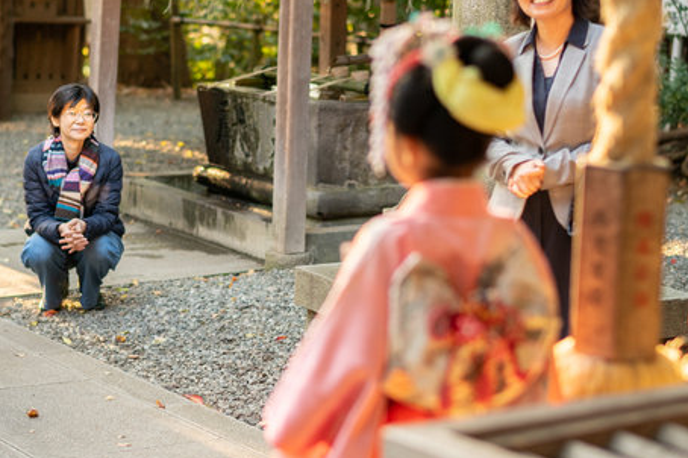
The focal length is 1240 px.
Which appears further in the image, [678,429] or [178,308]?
[178,308]

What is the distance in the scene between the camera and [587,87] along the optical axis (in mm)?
3705

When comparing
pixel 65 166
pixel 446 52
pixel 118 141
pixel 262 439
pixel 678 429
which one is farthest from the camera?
pixel 118 141

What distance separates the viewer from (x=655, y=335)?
6.59 ft

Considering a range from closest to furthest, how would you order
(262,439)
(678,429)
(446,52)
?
(678,429), (446,52), (262,439)

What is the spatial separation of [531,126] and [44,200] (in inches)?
138

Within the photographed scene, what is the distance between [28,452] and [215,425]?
2.56 feet

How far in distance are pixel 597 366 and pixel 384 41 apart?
0.68 metres

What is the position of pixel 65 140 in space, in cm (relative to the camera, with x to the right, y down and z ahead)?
(-146, -46, 642)

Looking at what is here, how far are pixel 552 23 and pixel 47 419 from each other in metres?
2.56

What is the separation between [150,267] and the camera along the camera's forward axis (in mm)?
7831

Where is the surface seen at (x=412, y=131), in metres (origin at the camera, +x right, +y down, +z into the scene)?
(0.12, -0.17, 2.14)

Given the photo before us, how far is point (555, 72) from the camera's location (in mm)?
3744

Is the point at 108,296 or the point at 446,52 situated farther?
the point at 108,296

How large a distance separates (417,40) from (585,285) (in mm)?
668

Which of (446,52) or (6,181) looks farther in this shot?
(6,181)

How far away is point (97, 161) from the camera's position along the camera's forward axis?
6494 mm

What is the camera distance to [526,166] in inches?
142

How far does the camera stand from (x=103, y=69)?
344 inches

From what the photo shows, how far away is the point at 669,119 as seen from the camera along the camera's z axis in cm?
1087

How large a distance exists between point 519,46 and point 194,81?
15536 mm

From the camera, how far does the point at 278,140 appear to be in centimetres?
766

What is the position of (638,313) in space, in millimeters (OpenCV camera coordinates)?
(462, 132, 1977)
